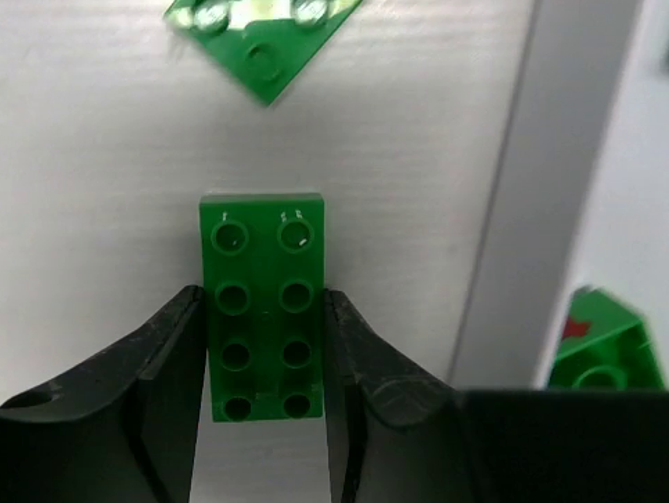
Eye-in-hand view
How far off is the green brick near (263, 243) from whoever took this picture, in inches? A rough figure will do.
5 in

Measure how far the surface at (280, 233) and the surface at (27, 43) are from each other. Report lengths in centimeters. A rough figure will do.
8 cm

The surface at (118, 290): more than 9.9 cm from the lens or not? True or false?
true

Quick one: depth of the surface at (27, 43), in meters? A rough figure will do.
0.12 m

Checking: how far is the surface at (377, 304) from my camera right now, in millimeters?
157 mm

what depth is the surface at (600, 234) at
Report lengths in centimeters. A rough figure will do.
15 cm

